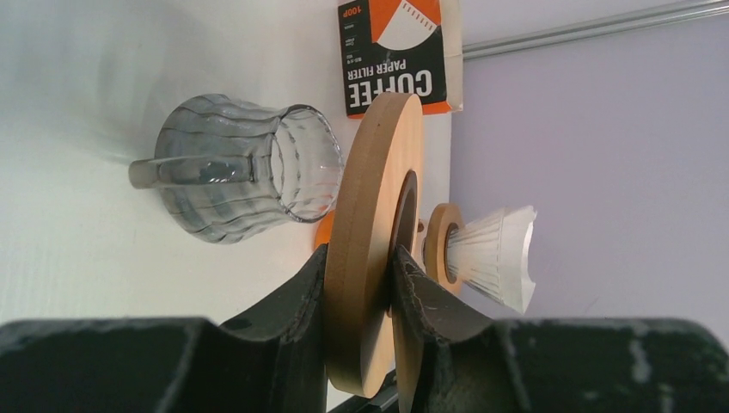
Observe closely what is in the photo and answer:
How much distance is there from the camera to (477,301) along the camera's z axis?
0.86 meters

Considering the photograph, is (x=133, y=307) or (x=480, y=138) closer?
(x=133, y=307)

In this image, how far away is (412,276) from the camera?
10.5cm

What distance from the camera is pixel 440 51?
15.17 inches

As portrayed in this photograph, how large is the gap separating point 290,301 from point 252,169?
0.449 ft

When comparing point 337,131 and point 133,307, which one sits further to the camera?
point 337,131

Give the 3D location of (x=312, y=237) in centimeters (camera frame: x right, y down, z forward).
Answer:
(-5.9, 3.3, 40.3)

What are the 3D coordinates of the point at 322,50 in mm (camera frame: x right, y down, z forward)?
(-49, -178, 417)

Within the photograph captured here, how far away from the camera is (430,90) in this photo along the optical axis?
15.69 inches

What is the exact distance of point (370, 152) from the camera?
112 millimetres

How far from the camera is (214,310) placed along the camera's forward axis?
0.947ft

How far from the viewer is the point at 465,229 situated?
35.5cm

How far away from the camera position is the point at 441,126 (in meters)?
0.82

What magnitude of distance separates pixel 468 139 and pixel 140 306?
822 mm

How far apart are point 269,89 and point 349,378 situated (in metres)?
0.30

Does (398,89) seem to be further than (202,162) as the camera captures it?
Yes

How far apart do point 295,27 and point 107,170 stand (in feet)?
0.78

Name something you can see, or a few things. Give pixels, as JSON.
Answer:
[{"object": "ring", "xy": [374, 241]}, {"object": "glass dripper", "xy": [232, 168]}]
